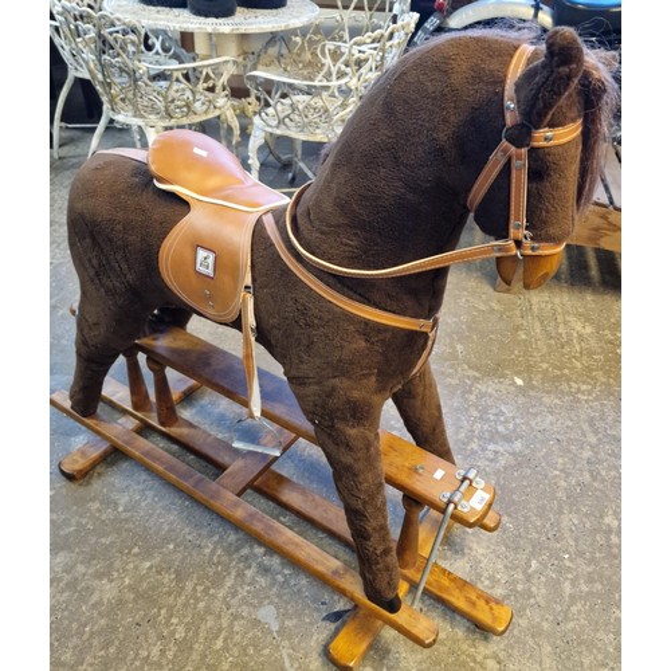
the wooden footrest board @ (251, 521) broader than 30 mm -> Yes.
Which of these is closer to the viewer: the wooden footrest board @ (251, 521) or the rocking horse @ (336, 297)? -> The rocking horse.
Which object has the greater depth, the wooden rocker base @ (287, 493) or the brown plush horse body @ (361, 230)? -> The wooden rocker base.
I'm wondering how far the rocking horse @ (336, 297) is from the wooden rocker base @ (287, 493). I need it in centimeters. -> Roughly 65.3 cm.
